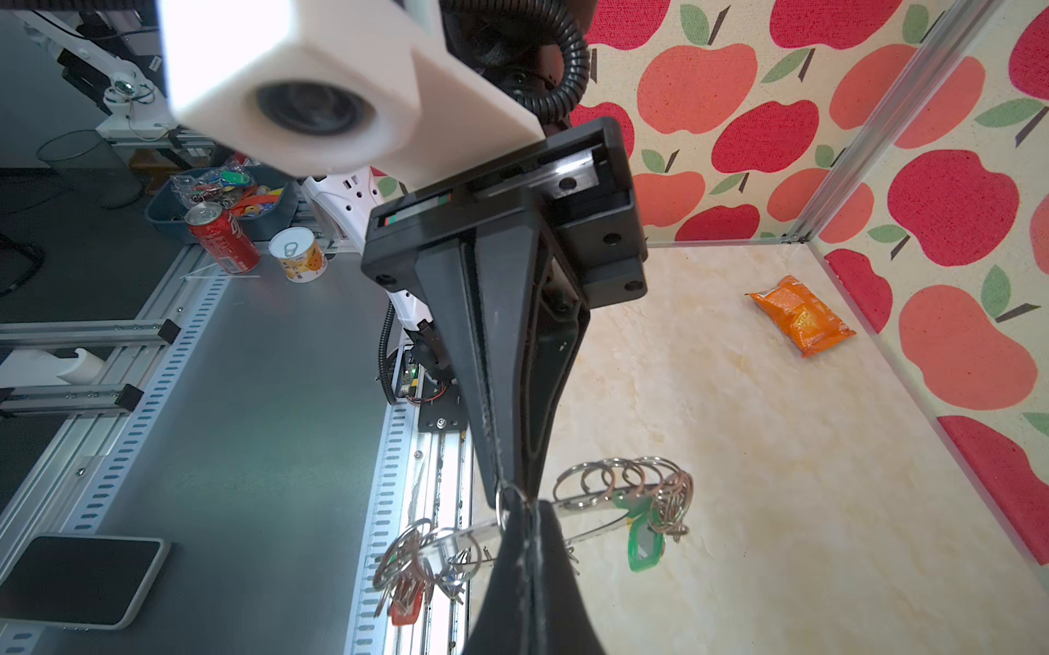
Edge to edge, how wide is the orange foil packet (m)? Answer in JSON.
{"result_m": 0.080}
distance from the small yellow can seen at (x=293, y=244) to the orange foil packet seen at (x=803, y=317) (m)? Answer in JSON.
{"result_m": 0.896}
